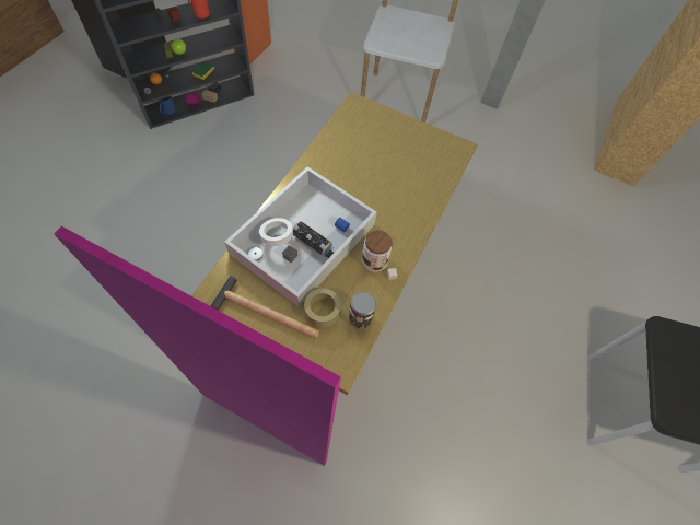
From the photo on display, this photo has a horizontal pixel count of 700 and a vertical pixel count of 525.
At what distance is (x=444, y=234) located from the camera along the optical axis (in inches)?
94.76

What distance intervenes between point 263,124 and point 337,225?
56.69 inches

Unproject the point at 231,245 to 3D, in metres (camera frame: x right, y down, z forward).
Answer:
(-0.368, -0.053, 1.422)

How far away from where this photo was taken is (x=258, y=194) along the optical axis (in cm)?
245.9

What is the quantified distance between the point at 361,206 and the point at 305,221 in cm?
20.0

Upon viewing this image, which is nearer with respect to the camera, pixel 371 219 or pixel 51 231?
pixel 371 219

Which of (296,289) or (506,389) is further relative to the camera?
(506,389)

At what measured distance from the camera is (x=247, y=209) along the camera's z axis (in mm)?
2407

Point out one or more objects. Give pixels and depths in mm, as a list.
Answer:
- jar (376, 251): 1386 mm
- can (362, 310): 1306 mm

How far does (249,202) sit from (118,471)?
4.440 ft

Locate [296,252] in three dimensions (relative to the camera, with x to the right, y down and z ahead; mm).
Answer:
(-171, -34, 1477)

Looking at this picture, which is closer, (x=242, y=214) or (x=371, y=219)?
(x=371, y=219)

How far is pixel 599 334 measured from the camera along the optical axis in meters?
2.184

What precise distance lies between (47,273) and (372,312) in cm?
171.6

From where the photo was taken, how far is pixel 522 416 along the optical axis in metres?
1.973

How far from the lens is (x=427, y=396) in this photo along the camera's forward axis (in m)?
1.988

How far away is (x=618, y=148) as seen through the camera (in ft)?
8.236

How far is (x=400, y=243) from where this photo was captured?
5.099 ft
